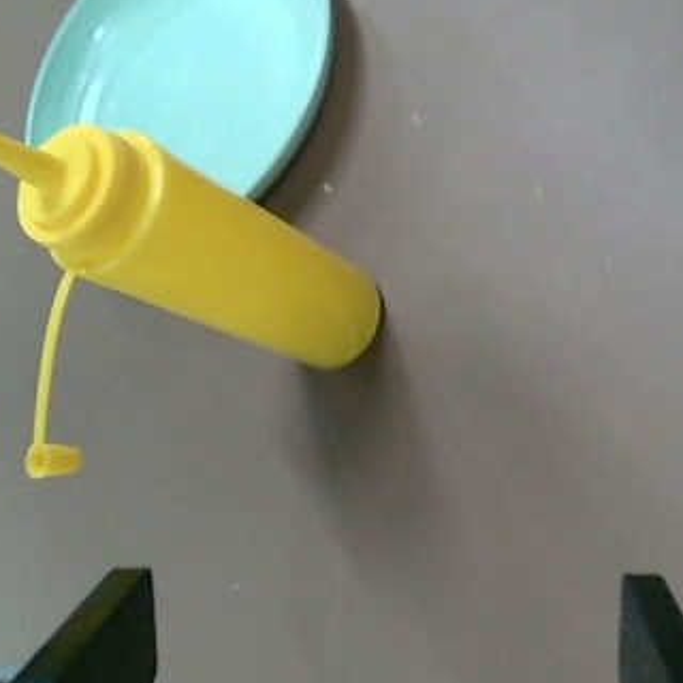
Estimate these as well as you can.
Q: Measuring the yellow squeeze bottle seen at x=129, y=220's sideways offset from the gripper along the camera's left-to-right axis, is it positive or negative?
A: Negative.
Q: If the camera pans left, will the mint-green plate seen at x=195, y=43 drift toward the middle of the frame?
A: Yes.
Q: Suppose the planner flips the frame vertically. Which side, right or left, holds the yellow squeeze bottle seen at x=129, y=220?
A: Left.
